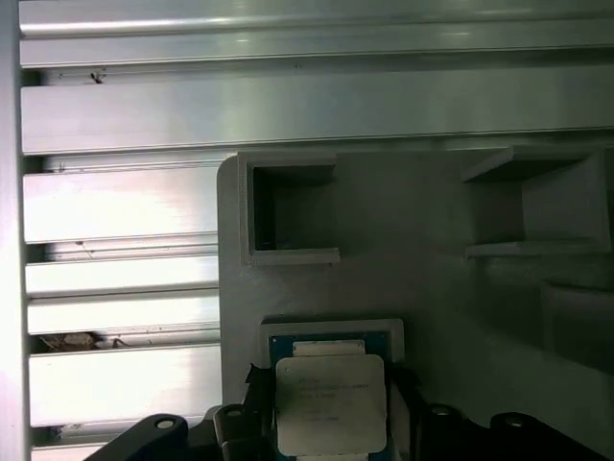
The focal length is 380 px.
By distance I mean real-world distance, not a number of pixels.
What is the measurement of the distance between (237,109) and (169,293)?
8.8 cm

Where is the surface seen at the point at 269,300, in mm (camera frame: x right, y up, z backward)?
(-15, -27, -163)

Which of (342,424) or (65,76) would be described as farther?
(65,76)

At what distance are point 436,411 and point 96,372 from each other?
14.1 centimetres

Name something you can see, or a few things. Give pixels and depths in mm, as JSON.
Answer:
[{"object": "cpu", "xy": [331, 404], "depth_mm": 148}, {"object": "grey holder", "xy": [432, 279], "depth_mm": 165}]

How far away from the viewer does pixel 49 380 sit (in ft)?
0.539

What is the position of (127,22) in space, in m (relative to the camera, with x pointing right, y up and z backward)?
(-0.082, 0.098, -0.172)

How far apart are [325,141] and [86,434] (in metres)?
0.169

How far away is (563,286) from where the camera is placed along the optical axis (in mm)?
163

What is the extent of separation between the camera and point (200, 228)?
0.168 metres

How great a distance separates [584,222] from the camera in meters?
0.133

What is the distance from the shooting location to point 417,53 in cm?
17.7

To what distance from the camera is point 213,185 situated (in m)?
0.169

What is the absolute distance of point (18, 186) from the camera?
16.8cm

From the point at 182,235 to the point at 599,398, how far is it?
0.198 m

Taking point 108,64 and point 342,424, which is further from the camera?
point 108,64

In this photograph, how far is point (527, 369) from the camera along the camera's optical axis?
0.543 feet
